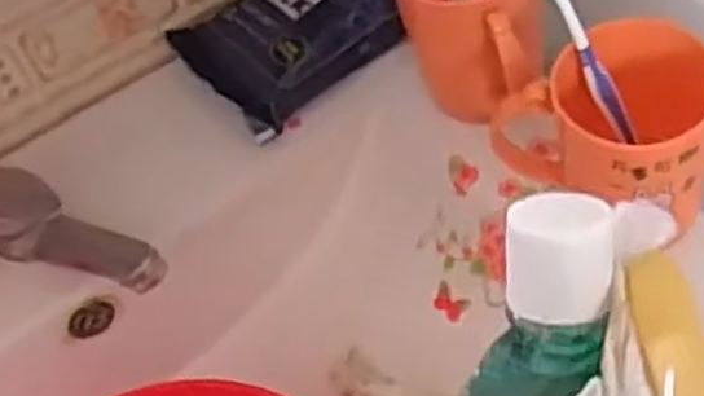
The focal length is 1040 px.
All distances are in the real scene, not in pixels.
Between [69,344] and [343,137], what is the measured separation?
0.211 metres

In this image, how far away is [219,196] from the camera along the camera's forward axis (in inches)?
25.94

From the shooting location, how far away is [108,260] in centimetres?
58.7

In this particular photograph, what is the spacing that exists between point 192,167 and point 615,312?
0.432 metres

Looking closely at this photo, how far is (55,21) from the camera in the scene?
0.658 meters

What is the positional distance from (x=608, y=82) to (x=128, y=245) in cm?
27.0

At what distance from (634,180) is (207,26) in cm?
31.7

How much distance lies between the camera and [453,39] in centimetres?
57.9

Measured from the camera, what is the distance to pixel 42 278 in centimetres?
63.3

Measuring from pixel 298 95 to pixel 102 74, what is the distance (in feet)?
0.441

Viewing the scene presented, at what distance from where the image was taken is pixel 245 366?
0.708 metres

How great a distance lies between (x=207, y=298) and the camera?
2.227 ft

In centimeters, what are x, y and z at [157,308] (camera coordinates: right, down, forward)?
(-11.7, 6.8, 65.9)

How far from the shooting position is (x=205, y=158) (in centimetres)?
67.0

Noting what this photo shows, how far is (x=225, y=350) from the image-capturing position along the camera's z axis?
2.304ft

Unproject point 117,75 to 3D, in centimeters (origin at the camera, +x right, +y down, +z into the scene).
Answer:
(-15.0, -7.9, 70.7)

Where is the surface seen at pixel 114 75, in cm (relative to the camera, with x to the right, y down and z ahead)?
(-15.2, -7.9, 70.7)

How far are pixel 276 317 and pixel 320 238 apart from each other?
0.201 feet
